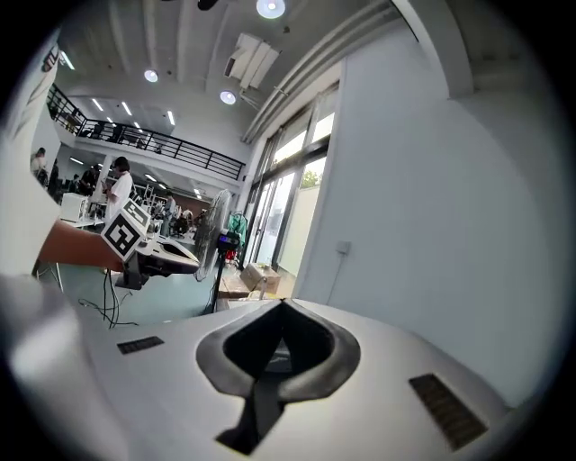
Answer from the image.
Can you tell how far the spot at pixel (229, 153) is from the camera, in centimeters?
around 442.6 cm

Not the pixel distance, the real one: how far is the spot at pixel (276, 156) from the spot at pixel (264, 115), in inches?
around 63.2 in

